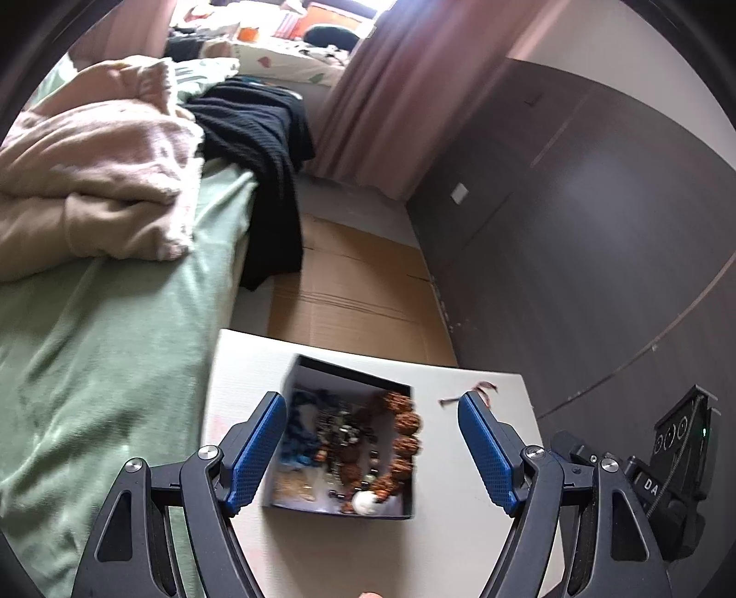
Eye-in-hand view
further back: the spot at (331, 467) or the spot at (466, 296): The spot at (466, 296)
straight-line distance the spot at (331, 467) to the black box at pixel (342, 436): 2.9 centimeters
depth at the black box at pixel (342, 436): 22.5 centimeters
